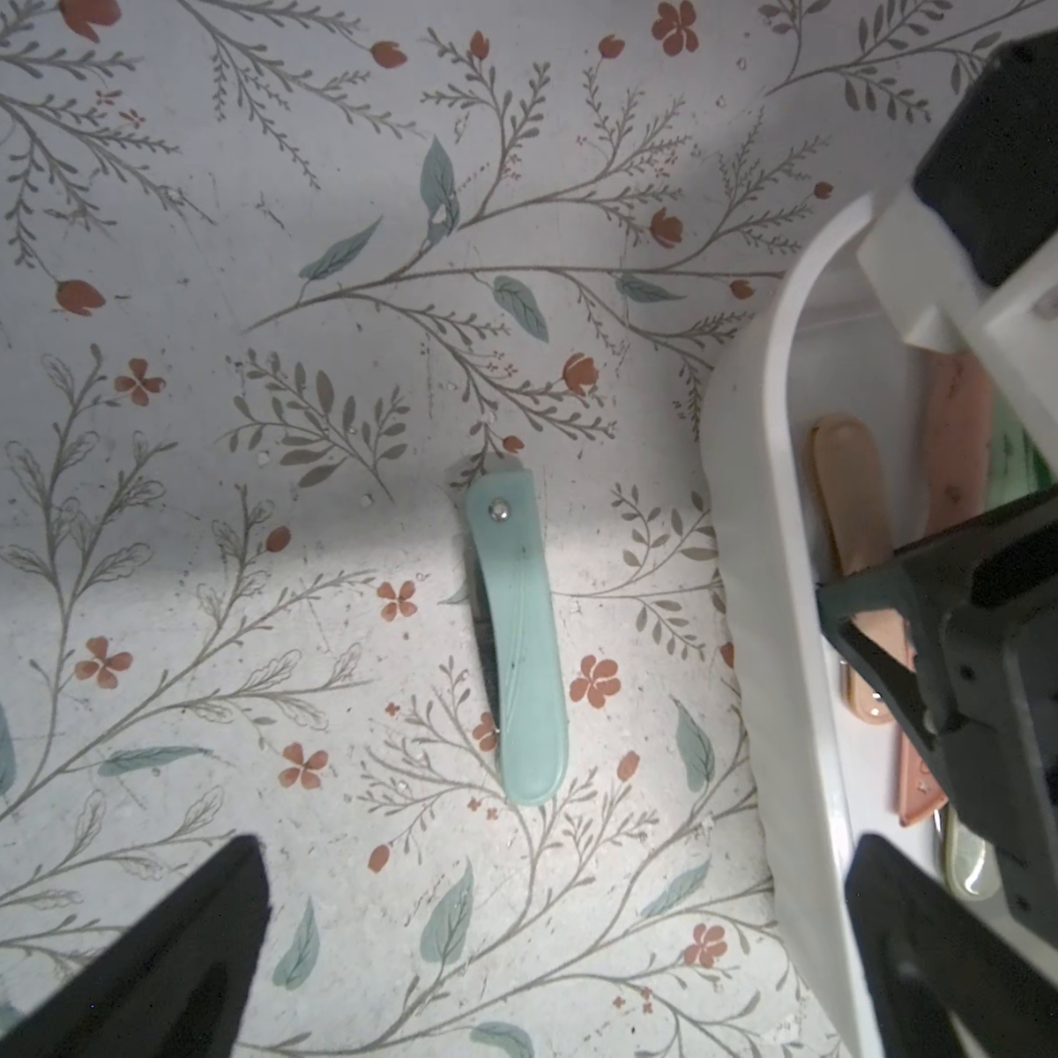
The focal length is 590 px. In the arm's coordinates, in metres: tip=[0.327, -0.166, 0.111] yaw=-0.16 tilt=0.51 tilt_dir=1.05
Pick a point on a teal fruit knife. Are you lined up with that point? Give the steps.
Teal fruit knife: at (510, 575)
Where the gripper would land: (501, 709)
Offset right in the image ~ 0.003 m
Offset up in the image ~ 0.038 m
Image right, in the arm's axes = (cos(yaw), sin(yaw)) = (cos(-0.16), sin(-0.16)) = (0.987, -0.159)
Image up, in the arm's axes = (-sin(yaw), cos(yaw)) = (0.159, 0.987)
Move = offset right * image right + offset up * image up = 0.003 * (0.987, -0.159) + 0.038 * (0.159, 0.987) = (0.009, 0.037) m
Target = tip + move = (0.327, -0.166) + (0.009, 0.037) = (0.336, -0.129) m
Distance to move = sqrt(0.009**2 + 0.037**2) = 0.038 m
Lined up (within 0.02 m)? 0.038 >= 0.02, so no
